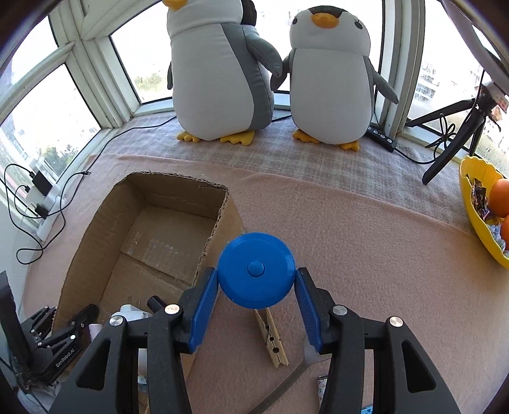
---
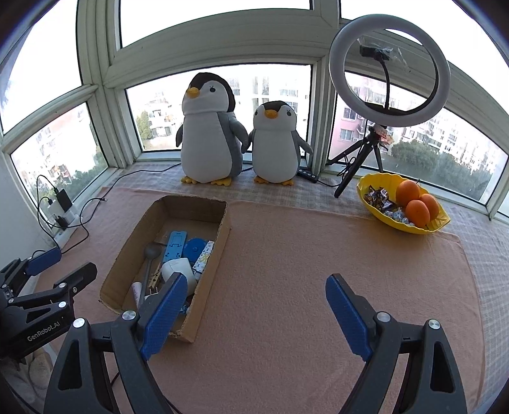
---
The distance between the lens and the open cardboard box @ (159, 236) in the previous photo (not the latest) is 21.9 cm.
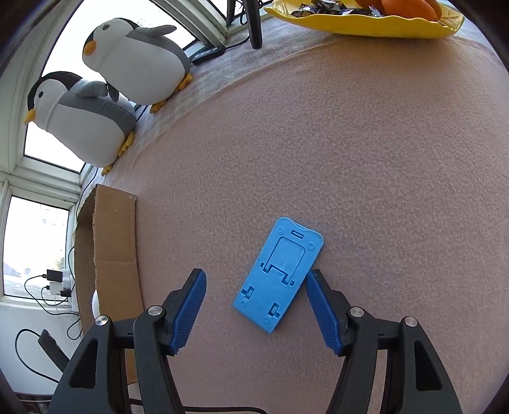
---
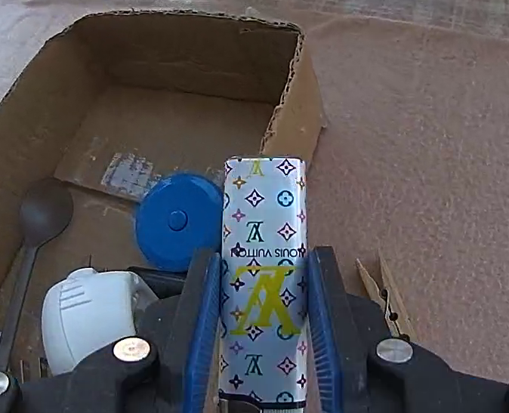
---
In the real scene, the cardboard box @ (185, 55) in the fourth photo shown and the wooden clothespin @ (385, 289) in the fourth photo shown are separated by 16.8 cm, point to point.
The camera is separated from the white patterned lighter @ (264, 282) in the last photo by 11.1 cm.
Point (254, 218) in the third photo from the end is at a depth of 43.1 cm.
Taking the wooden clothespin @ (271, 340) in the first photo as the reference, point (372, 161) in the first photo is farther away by 9.6 cm.
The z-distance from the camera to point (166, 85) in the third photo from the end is 51.1 cm.
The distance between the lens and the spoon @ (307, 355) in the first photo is 13.7 cm.
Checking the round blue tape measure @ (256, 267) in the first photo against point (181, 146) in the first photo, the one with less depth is the round blue tape measure @ (256, 267) in the first photo.
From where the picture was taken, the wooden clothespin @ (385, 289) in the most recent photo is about 19.6 cm away.
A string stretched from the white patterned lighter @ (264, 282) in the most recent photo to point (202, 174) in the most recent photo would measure 14.6 cm.
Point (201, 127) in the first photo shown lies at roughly 28.5 cm from the camera.
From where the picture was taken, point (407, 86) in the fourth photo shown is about 24.7 cm away.
